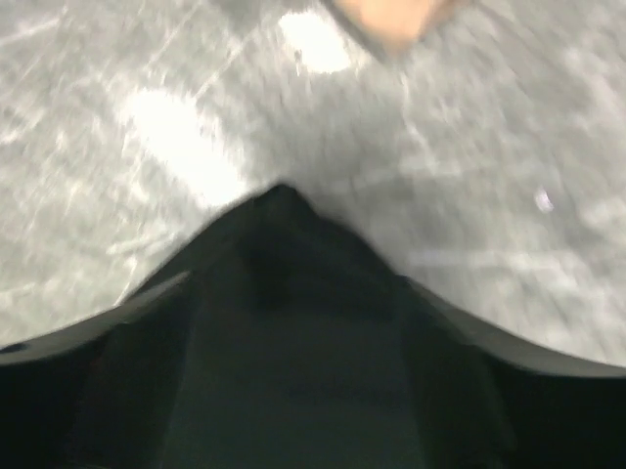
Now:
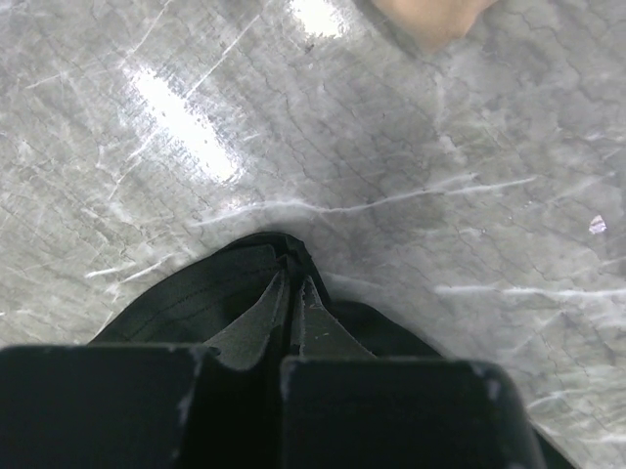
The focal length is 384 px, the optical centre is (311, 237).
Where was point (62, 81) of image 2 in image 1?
[96, 81]
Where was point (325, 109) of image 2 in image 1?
[312, 104]
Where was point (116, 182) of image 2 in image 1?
[137, 167]
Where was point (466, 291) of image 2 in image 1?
[436, 261]
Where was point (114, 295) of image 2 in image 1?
[132, 268]
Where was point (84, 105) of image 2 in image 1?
[113, 101]
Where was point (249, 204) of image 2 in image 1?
[250, 186]
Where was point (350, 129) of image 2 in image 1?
[333, 120]
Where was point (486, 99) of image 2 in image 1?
[444, 94]
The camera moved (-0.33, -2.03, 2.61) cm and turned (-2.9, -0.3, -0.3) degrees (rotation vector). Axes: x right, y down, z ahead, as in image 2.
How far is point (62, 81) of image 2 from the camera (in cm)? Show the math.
Same point in image 1: (96, 81)
Lens distortion: small
With the camera's turn undone = (96, 81) rotated by (2.9, 0.3, 0.3) degrees = (95, 57)
Disparity in x = 95 - 62 = 33 px
Pixels from centre = 95 - 311 = -216 px
Depth = (focal length · move right - pixels from centre · move ahead) / disparity = (384 · (-0.33) - (-216) · 2.61) / 33 = (-126.72 - (-563.76)) / 33 = 437.04 / 33 = 13.2 cm
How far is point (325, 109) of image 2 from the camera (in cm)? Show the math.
Same point in image 1: (312, 104)
Lens distortion: small
With the camera's turn undone = (312, 104) rotated by (2.9, 0.3, 0.3) degrees = (315, 82)
Disparity in y = 82 - 109 = -27 px
Pixels from centre = 82 - 237 = -155 px
Depth = (focal length · move down - pixels from centre · move ahead) / disparity = (384 · (-2.03) - (-155) · 2.61) / (-27) = (-779.52 - (-404.55)) / (-27) = -374.97 / (-27) = 13.9 cm
